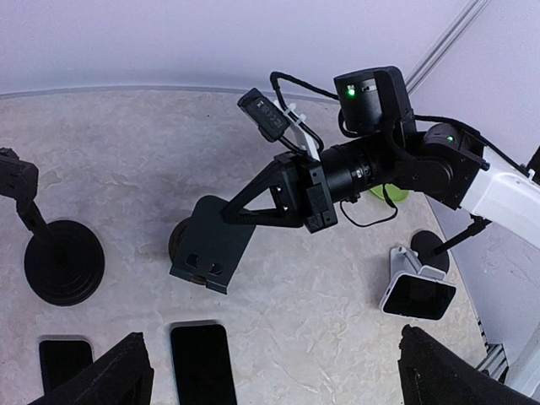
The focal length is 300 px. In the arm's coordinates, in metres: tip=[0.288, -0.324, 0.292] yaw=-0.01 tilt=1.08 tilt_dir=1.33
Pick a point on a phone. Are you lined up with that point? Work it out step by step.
Phone: at (203, 375)
Spot straight below the gripper: (184, 364)
Error right in the picture ~ 0.023 m
Error up in the picture ~ -0.012 m
Picture right, in the arm's axes = (cos(yaw), sin(yaw)) = (cos(-0.01), sin(-0.01)) = (1.000, -0.010)
Picture up, in the arm's axes = (-sin(yaw), cos(yaw)) = (0.010, 1.000)
Move = error right * picture right + error up * picture up = 0.023 * (1.000, -0.010) + (-0.012) * (0.010, 1.000) = (0.023, -0.012) m
Goal = tip + move = (0.288, -0.324) + (0.023, -0.012) = (0.311, -0.336) m
Distance to move = sqrt(0.023**2 + (-0.012)**2) = 0.026 m
Lined up (within 0.02 m)? 0.026 >= 0.02, so no
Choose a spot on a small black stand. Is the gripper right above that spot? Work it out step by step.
Small black stand: at (64, 257)
Spot straight below the gripper: (184, 364)
Error right in the picture ~ -0.164 m
Error up in the picture ~ 0.101 m
Picture right, in the arm's axes = (cos(yaw), sin(yaw)) = (cos(-0.01), sin(-0.01)) = (1.000, -0.010)
Picture up, in the arm's axes = (-sin(yaw), cos(yaw)) = (0.010, 1.000)
Move = error right * picture right + error up * picture up = -0.164 * (1.000, -0.010) + 0.101 * (0.010, 1.000) = (-0.163, 0.103) m
Goal = tip + move = (0.288, -0.324) + (-0.163, 0.103) = (0.125, -0.221) m
Distance to move = sqrt((-0.163)**2 + 0.103**2) = 0.193 m
Lined up (within 0.02 m)? 0.193 >= 0.02, so no
